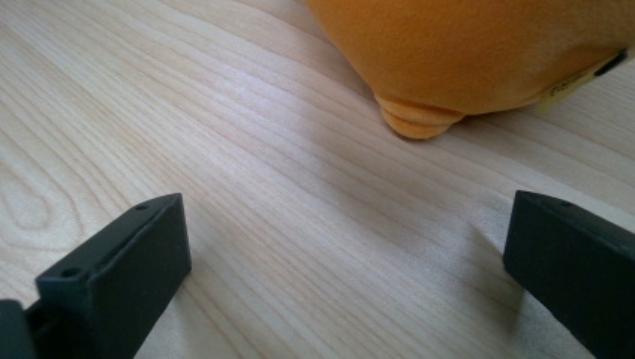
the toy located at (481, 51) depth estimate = 0.075 m
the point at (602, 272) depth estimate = 0.060 m
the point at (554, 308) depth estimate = 0.071 m
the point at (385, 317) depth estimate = 0.092 m
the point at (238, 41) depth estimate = 0.142 m
